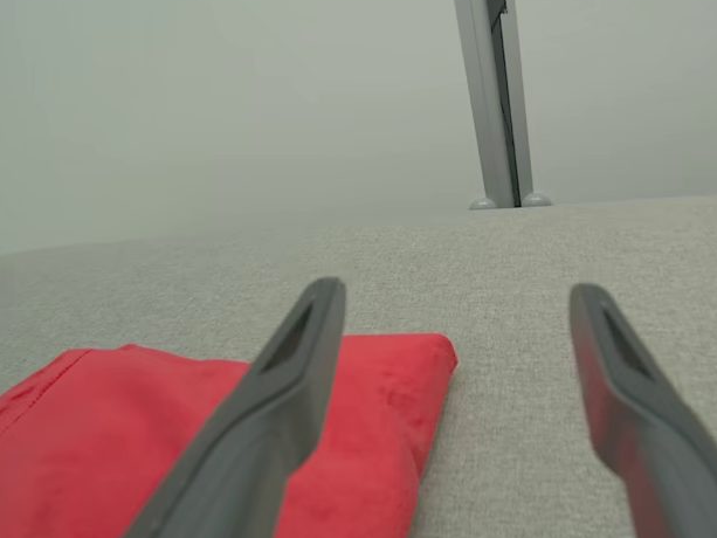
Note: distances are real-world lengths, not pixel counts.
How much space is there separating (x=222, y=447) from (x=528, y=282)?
0.282 metres

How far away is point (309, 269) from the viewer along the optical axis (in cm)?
41.8

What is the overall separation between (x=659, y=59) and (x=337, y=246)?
434 mm

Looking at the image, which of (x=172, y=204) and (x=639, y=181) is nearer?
(x=639, y=181)

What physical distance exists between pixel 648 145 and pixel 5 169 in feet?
3.222

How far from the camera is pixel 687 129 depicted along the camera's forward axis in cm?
61.3

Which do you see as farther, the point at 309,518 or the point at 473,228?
the point at 473,228

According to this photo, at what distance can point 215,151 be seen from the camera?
2.807 feet

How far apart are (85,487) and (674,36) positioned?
2.133 ft

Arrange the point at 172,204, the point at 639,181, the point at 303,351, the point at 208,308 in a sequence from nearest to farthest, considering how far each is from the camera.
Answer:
the point at 303,351, the point at 208,308, the point at 639,181, the point at 172,204

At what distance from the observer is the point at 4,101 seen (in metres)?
0.937

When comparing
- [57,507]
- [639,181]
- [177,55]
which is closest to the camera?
[57,507]

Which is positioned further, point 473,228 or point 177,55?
point 177,55

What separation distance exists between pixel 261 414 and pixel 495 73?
26.24 inches

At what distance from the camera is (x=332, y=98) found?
0.750 metres

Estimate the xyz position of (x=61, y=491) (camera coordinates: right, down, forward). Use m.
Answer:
(-0.107, 0.081, 0.227)

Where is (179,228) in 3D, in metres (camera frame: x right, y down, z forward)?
(-0.276, -0.065, 0.961)

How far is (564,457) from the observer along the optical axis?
0.715 feet

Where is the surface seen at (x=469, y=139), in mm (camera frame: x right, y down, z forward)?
(141, -166, 715)

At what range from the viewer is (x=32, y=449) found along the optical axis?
10.01 inches

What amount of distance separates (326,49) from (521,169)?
0.930 ft

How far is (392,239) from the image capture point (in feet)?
1.425

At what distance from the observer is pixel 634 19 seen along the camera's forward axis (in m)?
0.576
